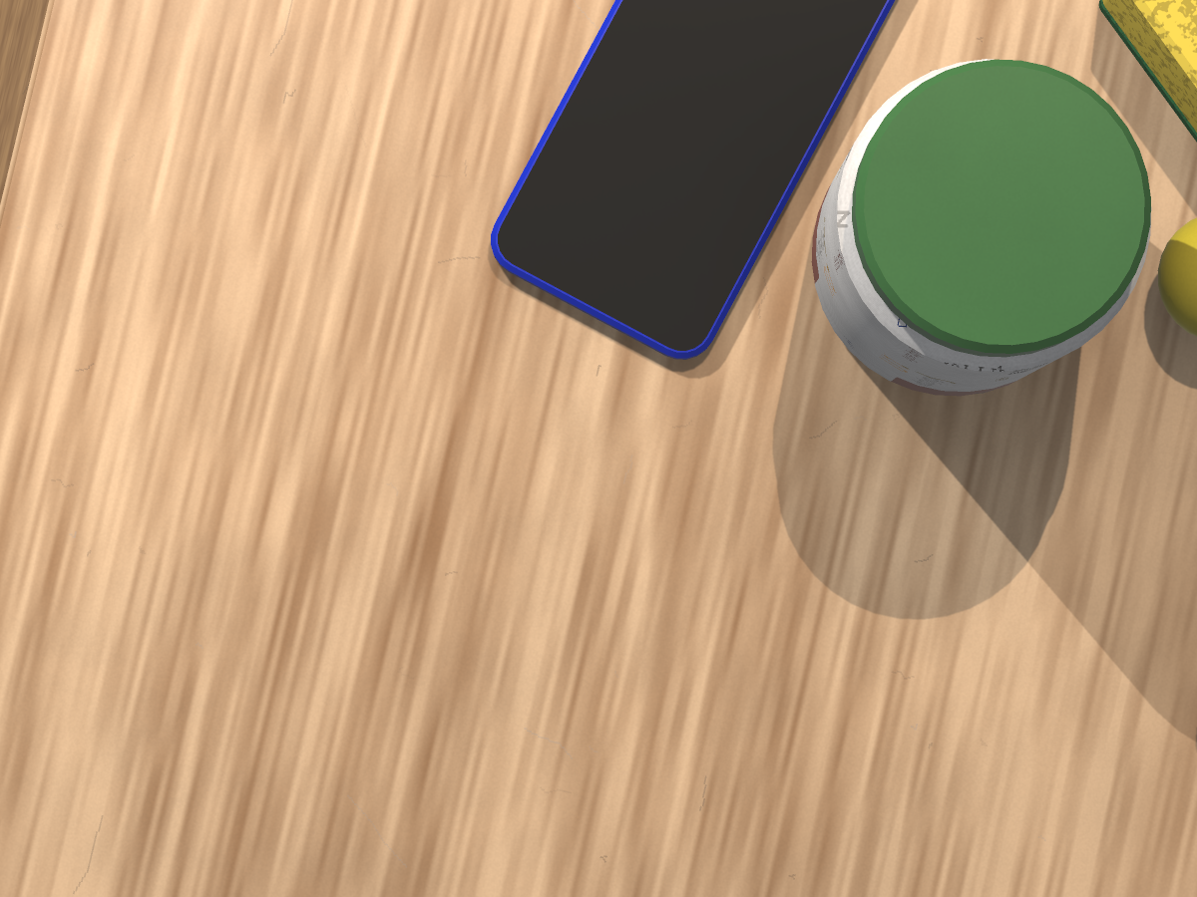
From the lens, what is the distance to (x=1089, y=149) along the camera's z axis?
0.791 meters

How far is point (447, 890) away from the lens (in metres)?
0.900

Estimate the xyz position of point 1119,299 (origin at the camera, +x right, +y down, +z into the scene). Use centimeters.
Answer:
(13.3, -3.8, 80.7)

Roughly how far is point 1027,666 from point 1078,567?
0.032 meters

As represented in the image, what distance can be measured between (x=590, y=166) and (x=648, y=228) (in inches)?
0.96

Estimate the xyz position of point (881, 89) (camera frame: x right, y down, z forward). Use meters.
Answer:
(0.081, -0.103, 0.912)

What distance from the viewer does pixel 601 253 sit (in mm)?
901

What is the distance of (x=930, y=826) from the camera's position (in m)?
0.901

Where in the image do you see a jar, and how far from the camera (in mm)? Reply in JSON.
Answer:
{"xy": [982, 227], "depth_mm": 790}

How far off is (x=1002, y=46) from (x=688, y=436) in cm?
14.4

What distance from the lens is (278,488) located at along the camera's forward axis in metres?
0.906

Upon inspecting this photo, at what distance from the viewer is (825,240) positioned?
2.788 ft

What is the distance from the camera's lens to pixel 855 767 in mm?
902

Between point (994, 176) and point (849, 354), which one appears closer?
point (994, 176)

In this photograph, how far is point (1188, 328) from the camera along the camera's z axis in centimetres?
88.7

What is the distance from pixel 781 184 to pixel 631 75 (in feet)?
0.174

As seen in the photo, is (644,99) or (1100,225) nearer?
(1100,225)
